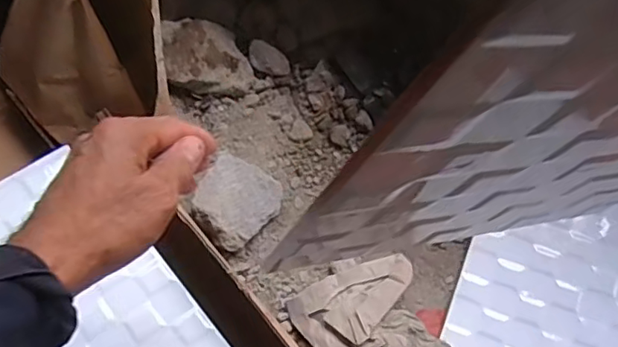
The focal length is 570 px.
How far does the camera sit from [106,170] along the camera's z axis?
302 millimetres

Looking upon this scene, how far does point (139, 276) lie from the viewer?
51.7cm

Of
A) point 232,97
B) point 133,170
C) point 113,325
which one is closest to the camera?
point 133,170

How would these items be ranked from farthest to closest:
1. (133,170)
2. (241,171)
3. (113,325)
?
(241,171), (113,325), (133,170)

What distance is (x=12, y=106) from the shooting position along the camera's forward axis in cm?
60.6

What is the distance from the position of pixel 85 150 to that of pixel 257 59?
0.421 meters

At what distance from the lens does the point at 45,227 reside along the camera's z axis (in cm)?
28.2

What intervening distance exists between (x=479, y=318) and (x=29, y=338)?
45.5 cm

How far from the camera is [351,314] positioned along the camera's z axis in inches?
22.49

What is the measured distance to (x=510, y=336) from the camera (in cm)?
57.8

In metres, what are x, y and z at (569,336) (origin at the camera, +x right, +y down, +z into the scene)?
(0.265, 0.167, 0.576)

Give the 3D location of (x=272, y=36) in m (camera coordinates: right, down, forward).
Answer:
(-0.046, -0.168, 0.720)

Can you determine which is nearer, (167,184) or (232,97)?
(167,184)

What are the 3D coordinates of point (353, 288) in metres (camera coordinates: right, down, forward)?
(0.046, 0.121, 0.591)

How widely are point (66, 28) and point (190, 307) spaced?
287 mm

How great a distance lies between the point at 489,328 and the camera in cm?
58.1

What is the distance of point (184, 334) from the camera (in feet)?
1.629

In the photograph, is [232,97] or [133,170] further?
[232,97]

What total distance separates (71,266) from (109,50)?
33.8 centimetres

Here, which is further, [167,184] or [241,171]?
[241,171]

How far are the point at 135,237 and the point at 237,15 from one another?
51.2 centimetres

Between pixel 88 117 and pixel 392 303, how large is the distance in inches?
14.75

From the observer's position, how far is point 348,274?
0.598 metres
